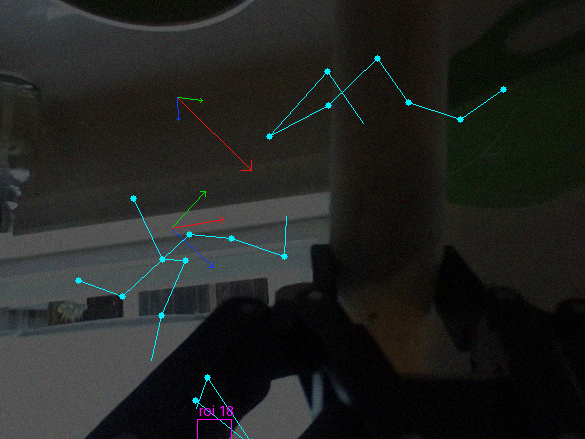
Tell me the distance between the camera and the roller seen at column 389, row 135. around 135 millimetres
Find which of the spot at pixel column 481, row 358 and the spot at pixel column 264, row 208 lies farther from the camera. the spot at pixel column 264, row 208
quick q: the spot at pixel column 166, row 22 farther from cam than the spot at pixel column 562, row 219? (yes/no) no
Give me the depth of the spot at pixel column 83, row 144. around 652 millimetres
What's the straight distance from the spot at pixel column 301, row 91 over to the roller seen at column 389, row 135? around 487 millimetres
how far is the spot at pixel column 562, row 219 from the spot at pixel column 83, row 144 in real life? around 637 millimetres
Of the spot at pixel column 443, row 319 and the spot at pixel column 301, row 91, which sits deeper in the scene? the spot at pixel column 301, row 91
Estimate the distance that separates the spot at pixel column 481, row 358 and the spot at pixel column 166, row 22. around 349 millimetres
